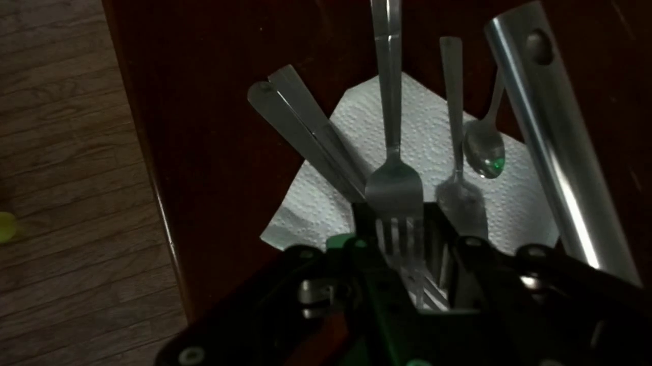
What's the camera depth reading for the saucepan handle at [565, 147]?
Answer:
154 millimetres
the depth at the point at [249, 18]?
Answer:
261 millimetres
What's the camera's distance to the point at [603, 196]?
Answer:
155 millimetres
